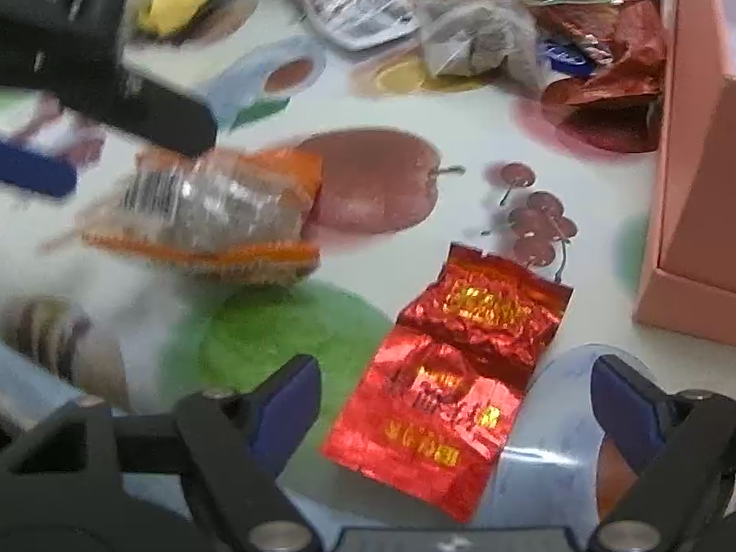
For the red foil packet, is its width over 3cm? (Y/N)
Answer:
Y
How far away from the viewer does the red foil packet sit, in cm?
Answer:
around 19.5cm
